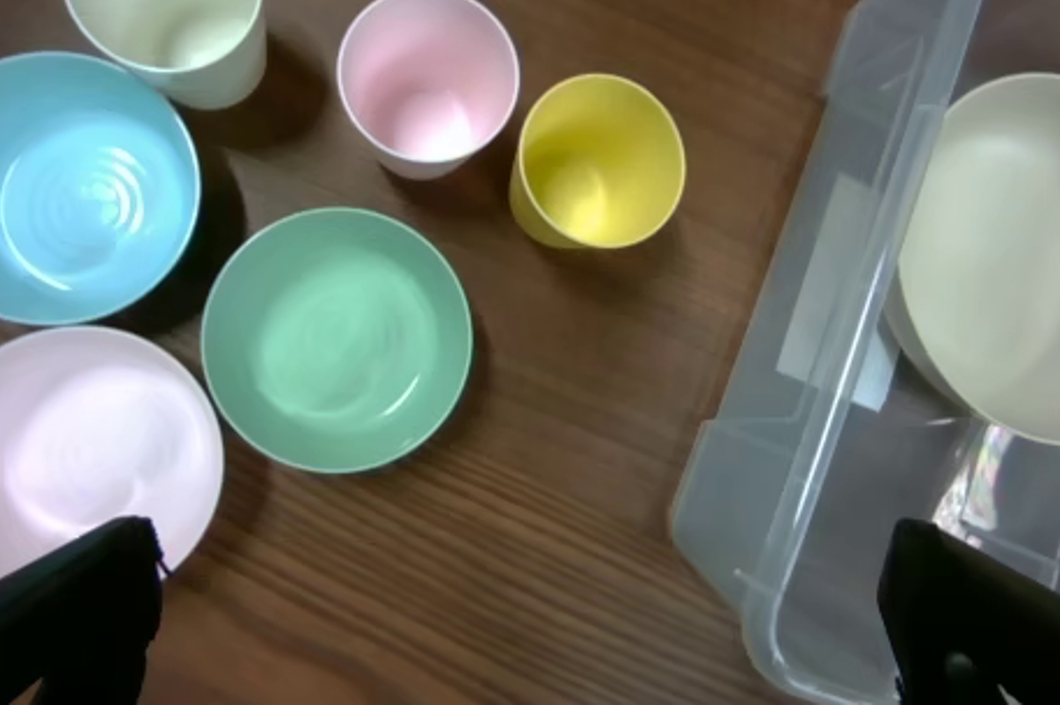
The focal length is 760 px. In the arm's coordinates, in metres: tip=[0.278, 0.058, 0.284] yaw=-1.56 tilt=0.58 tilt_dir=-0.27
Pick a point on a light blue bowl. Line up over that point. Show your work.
Light blue bowl: at (47, 168)
Spot straight below the gripper: (420, 413)
Gap right in the image ≈ -0.181 m
Gap up in the image ≈ 0.116 m
Image right, in the arm's axes = (cos(yaw), sin(yaw)) = (cos(-1.56), sin(-1.56)) = (0.011, -1.000)
Image up, in the arm's axes = (-sin(yaw), cos(yaw)) = (1.000, 0.011)
Move = gap right * image right + gap up * image up = -0.181 * (0.011, -1.000) + 0.116 * (1.000, 0.011) = (0.114, 0.182) m
New position = tip + move = (0.278, 0.058) + (0.114, 0.182) = (0.392, 0.240) m
Distance to move = sqrt(0.114^2 + 0.182^2) = 0.215 m
Lined up before the move (within 0.02 m)? 0.215 >= 0.02, so no
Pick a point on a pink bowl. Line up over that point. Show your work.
Pink bowl: at (73, 430)
Spot straight below the gripper: (420, 413)
Gap right in the image ≈ -0.163 m
Gap up in the image ≈ -0.009 m
Image right, in the arm's axes = (cos(yaw), sin(yaw)) = (cos(-1.56), sin(-1.56)) = (0.011, -1.000)
Image up, in the arm's axes = (-sin(yaw), cos(yaw)) = (1.000, 0.011)
Move = gap right * image right + gap up * image up = -0.163 * (0.011, -1.000) + (-0.009) * (1.000, 0.011) = (-0.011, 0.163) m
New position = tip + move = (0.278, 0.058) + (-0.011, 0.163) = (0.267, 0.221) m
Distance to move = sqrt((-0.011)^2 + 0.163^2) = 0.163 m
Lined up before the move (within 0.02 m)? 0.163 >= 0.02, so no
